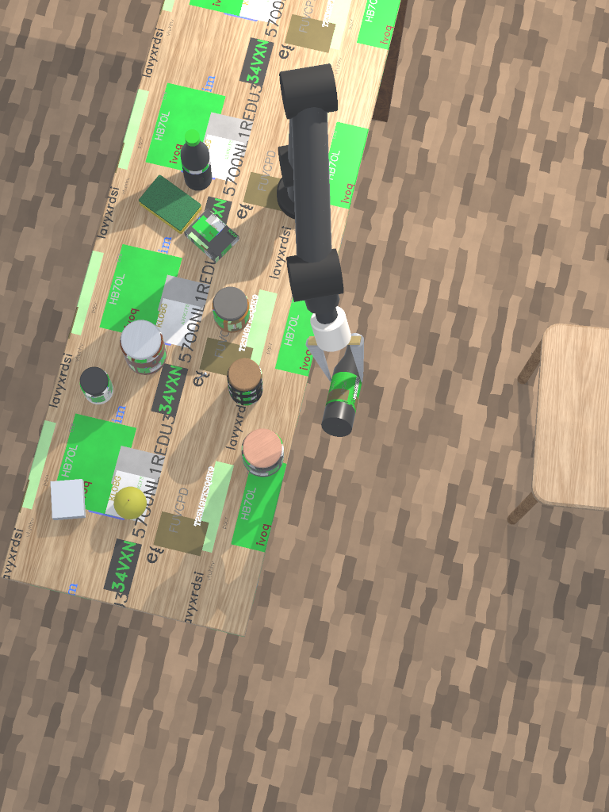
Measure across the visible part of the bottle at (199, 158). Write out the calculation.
Real size ≈ 5.7 cm
Opposite edges: (182, 162), (209, 157)
Size in the image = √((209 - 182)² + (162 - 157)²) = 27 px
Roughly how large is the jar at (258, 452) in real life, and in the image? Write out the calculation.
Real size ≈ 8.3 cm
Opposite edges: (242, 452), (283, 452)
Size in the image = 283 - 242 = 41 px
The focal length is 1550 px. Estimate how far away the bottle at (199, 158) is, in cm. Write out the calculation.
Distance from the camera = focal length · real size / size in the image = 1550 · 5.7 / 27 = 327.2 cm
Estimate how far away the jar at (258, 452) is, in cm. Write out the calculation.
Distance from the camera = focal length · real size / size in the image = 1550 · 8.3 / 41 = 313.8 cm
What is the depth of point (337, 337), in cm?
291.5
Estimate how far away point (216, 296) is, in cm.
319.0
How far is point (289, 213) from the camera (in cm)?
331.0
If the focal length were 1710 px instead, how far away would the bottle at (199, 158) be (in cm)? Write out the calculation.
Distance from the camera = focal length · real size / size in the image = 1710 · 5.7 / 27 = 361.0 cm
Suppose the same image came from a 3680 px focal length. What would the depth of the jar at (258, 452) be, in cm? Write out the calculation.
Distance from the camera = focal length · real size / size in the image = 3680 · 8.3 / 41 = 745.0 cm
